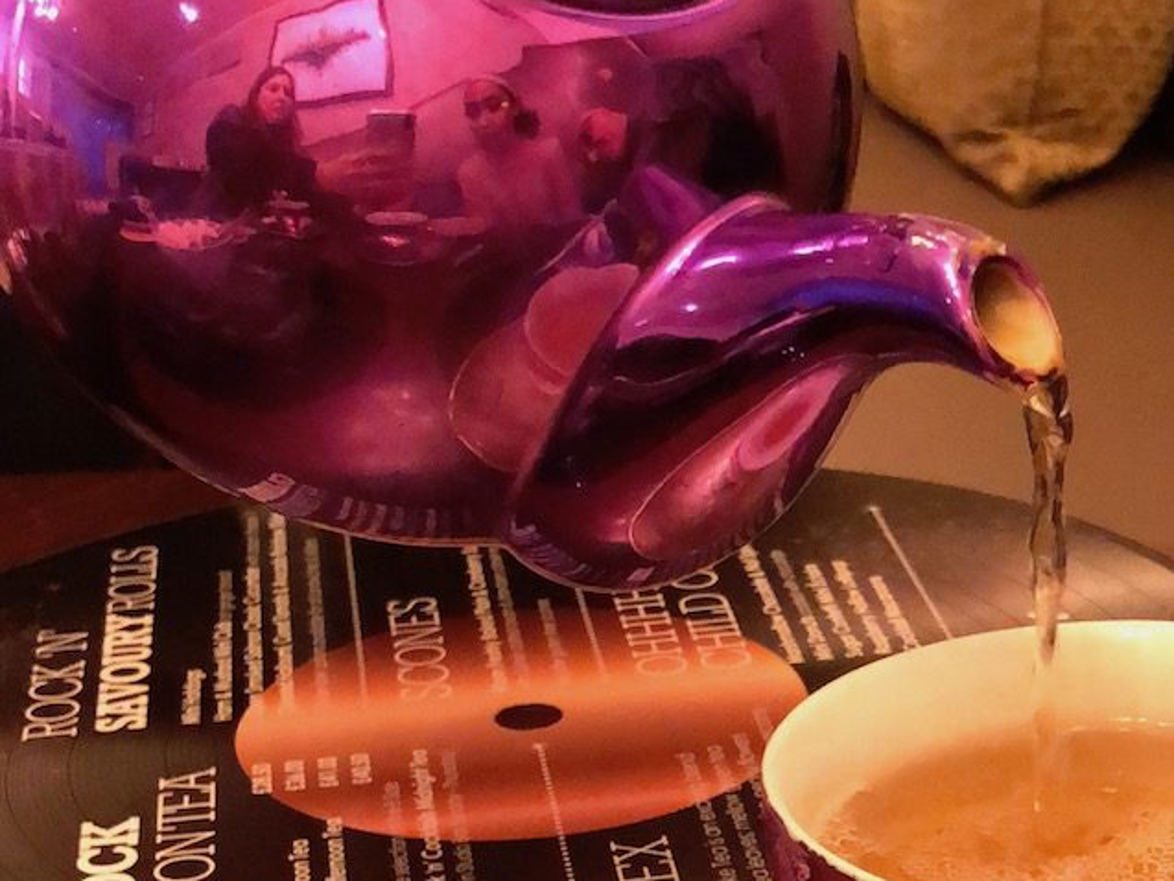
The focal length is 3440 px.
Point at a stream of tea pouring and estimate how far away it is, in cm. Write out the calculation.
Location: (1045, 577)
Edges: (1042, 841), (1062, 364)
Apparent size = sqrt((1062 - 1042)**2 + (841 - 364)**2) = 477 px
True size ~ 6.8 cm
Distance = focal length * true size / apparent size = 3440 * 6.8 / 477 = 49.0 cm
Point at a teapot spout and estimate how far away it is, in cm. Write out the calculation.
Location: (754, 378)
Edges: (504, 537), (988, 236)
Apparent size = sqrt((988 - 504)**2 + (537 - 236)**2) = 570 px
True size ~ 8.0 cm
Distance = focal length * true size / apparent size = 3440 * 8.0 / 570 = 48.3 cm
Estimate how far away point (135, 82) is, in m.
0.478
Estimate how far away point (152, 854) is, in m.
0.556
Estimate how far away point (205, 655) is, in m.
0.631
